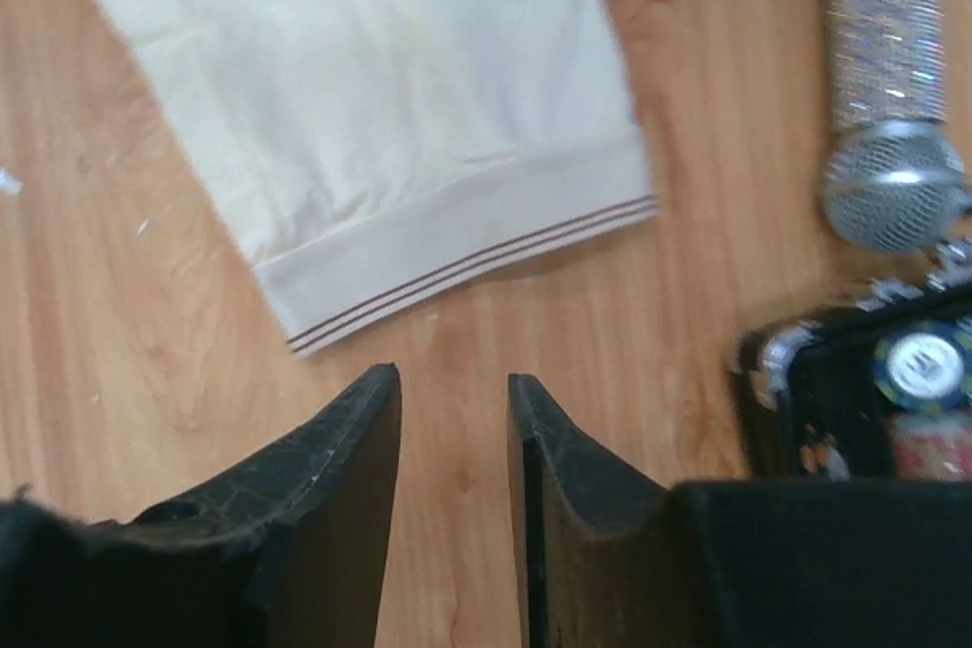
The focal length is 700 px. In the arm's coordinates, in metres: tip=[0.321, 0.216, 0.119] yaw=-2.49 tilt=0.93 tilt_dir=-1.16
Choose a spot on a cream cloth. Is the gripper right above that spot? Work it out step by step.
Cream cloth: pixel (378, 57)
Where the gripper would land: (374, 355)
Error right in the picture ≈ -0.001 m
Error up in the picture ≈ 0.106 m
Picture right, in the arm's axes = (cos(yaw), sin(yaw)) = (cos(-2.49), sin(-2.49)) = (-0.795, -0.606)
Picture up, in the arm's axes = (-sin(yaw), cos(yaw)) = (0.606, -0.795)
Move = error right × picture right + error up × picture up = -0.001 × (-0.795, -0.606) + 0.106 × (0.606, -0.795) = (0.065, -0.084) m
Target = tip + move = (0.321, 0.216) + (0.065, -0.084) = (0.386, 0.132) m
Distance to move = √(0.065² + (-0.084)²) = 0.106 m
Lined up (within 0.02 m)? 0.106 ≥ 0.02, so no
